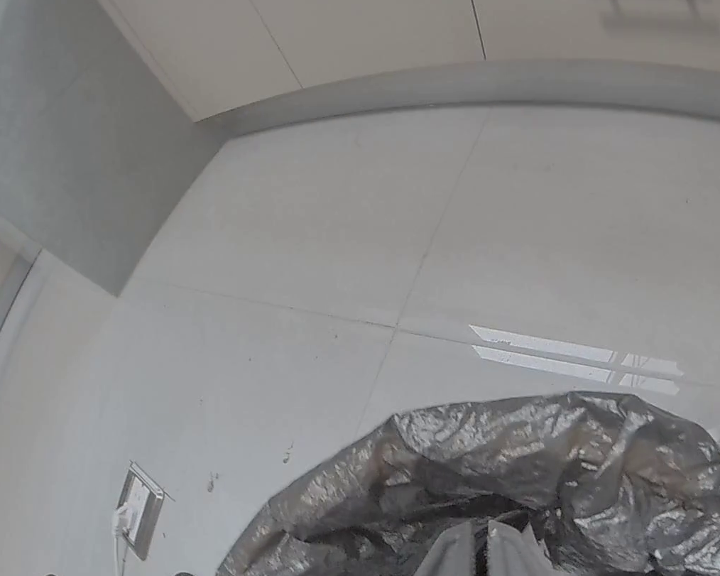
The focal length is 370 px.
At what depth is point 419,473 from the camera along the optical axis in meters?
0.090

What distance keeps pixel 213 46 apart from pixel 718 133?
3.060ft

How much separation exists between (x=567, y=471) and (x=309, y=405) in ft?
1.313

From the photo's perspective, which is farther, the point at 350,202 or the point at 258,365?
the point at 350,202

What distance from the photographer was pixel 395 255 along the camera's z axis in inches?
19.93

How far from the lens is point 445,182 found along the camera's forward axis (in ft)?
1.784

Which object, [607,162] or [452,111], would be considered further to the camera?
[452,111]

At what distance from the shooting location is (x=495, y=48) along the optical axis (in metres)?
0.475

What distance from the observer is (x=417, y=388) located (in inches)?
15.13

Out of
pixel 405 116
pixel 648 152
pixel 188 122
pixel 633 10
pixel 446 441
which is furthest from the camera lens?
pixel 188 122

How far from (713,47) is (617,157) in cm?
20.6

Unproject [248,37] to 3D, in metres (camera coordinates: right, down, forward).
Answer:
(-0.235, -0.471, 0.655)

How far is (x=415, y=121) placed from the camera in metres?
0.677

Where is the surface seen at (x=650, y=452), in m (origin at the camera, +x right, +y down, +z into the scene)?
(0.065, 0.038, 0.061)

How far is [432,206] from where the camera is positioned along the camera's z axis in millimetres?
527

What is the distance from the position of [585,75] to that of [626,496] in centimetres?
62.4

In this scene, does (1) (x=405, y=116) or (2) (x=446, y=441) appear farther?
(1) (x=405, y=116)

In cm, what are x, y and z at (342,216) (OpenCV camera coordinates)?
(-3.0, -11.4, 60.7)

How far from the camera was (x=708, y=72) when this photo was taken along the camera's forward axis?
33.2 cm

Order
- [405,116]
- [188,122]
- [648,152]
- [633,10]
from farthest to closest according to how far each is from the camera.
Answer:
[188,122]
[405,116]
[648,152]
[633,10]

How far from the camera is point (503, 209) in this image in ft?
1.519

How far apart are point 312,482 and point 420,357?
12.36 inches

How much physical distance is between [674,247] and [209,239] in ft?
2.649
